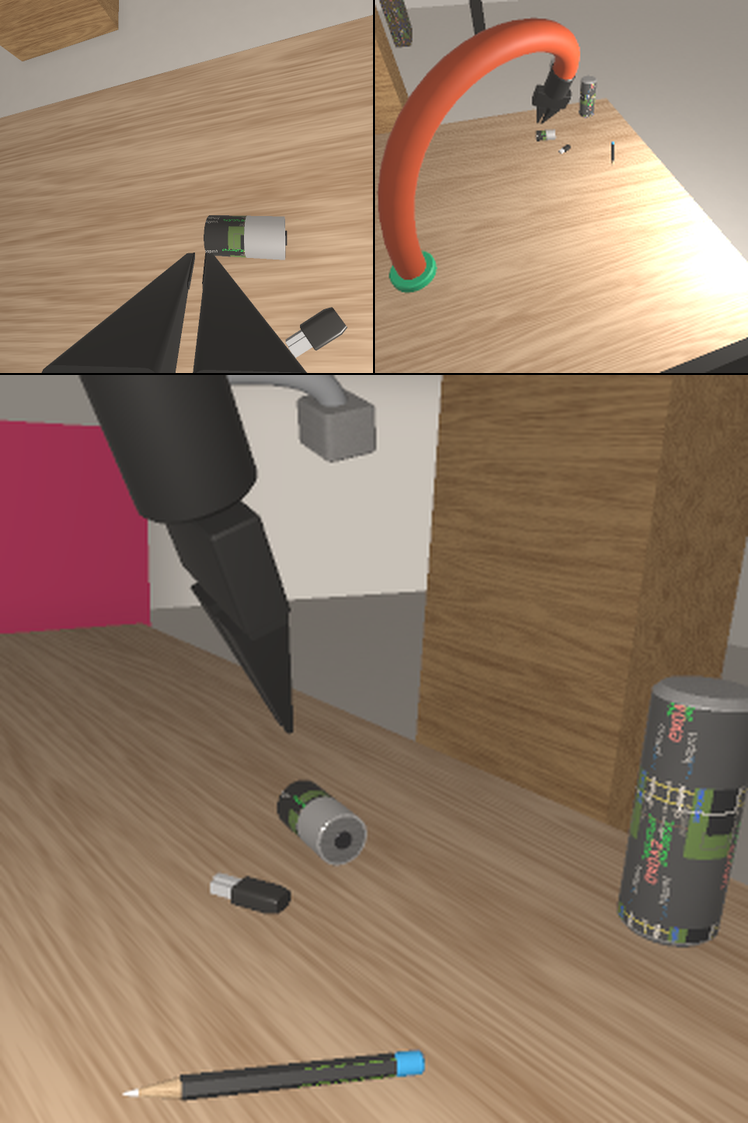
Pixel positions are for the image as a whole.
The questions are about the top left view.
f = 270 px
> Which of pixel (160, 271) or the plug at (316, 332) is the shorter distance from the camera?
the plug at (316, 332)
> Guess how far the battery at (246, 236) is from the lens. Use cm.
roughly 19.4 cm
> What's the distance to pixel (341, 236) from the camera position? Use cm.
roughly 20.1 cm
> Tell me the distance from the viewpoint to pixel (191, 346). Use cm.
roughly 22.1 cm
> Could you figure out which of pixel (341, 193) and pixel (18, 116) is farther away?
pixel (18, 116)
> Which has the lower depth value, pixel (284, 336) or pixel (16, 14)?
pixel (284, 336)
> What's the straight distance from pixel (341, 193) over to pixel (284, 336)? Use cm.
roughly 12.2 cm
> Report the point-to-point distance between the battery at (246, 236) and the plug at (316, 332). Use cm.
roughly 8.3 cm
